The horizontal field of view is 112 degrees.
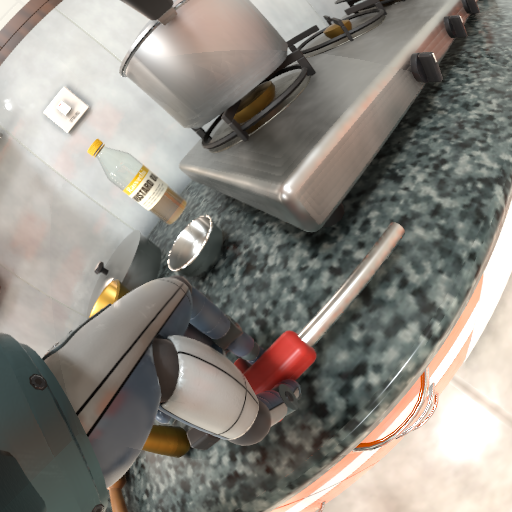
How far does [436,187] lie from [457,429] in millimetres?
893

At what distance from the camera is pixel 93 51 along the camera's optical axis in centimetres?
38.3

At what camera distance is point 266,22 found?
0.22 m

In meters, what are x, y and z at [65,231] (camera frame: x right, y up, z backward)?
(-0.458, 0.059, -0.514)

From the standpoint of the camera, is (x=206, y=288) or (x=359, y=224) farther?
(x=206, y=288)

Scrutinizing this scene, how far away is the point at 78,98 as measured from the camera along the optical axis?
0.41m

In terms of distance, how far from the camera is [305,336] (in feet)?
0.51

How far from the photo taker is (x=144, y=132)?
0.53 metres

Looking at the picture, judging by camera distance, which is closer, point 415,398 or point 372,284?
point 372,284

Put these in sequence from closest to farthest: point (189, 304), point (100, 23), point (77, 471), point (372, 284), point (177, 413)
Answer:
point (77, 471) < point (177, 413) < point (189, 304) < point (372, 284) < point (100, 23)

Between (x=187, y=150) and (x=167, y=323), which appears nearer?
(x=167, y=323)

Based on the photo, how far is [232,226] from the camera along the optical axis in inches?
14.42

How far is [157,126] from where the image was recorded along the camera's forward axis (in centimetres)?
53.4

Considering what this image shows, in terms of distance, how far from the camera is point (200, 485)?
6.64 inches

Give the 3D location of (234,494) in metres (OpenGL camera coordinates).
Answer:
(-0.017, -0.191, -0.148)

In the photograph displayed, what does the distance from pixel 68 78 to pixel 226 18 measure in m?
0.46

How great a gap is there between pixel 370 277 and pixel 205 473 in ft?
0.71

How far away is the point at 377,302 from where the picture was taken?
174mm

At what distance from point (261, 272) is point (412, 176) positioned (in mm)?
181

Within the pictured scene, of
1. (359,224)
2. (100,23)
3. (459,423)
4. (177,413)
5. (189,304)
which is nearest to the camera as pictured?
(177,413)

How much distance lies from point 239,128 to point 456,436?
1.04m

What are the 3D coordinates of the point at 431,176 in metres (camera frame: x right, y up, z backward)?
(0.158, 0.072, -0.192)

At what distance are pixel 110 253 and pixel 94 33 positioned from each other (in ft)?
1.81
